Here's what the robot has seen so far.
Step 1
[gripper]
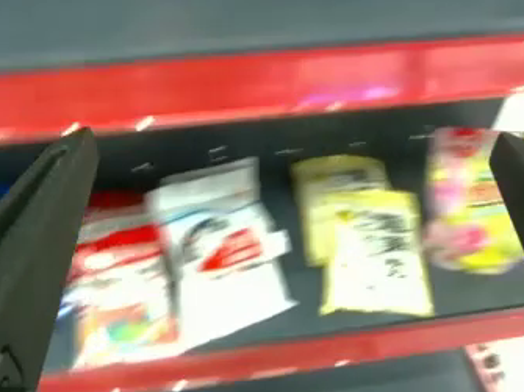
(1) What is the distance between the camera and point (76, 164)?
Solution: Maybe 115 millimeters.
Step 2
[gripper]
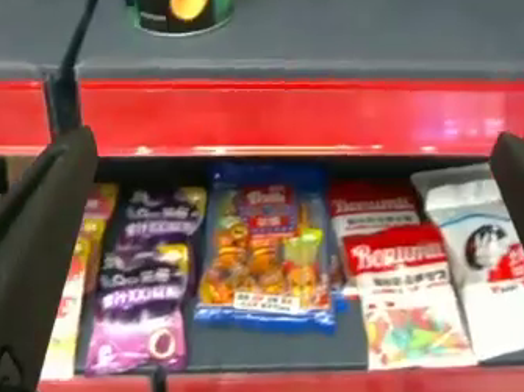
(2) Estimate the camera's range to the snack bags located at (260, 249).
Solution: It's 635 millimeters away.
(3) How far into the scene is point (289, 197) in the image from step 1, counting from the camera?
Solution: Maybe 770 millimeters.
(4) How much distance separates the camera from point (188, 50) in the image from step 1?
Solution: The depth is 316 millimeters.
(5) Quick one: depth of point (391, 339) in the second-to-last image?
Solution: Around 656 millimeters.
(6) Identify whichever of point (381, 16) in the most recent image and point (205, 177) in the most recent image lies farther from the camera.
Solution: The more distant is point (205, 177) in the most recent image.
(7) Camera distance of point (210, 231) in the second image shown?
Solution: The depth is 648 millimeters.
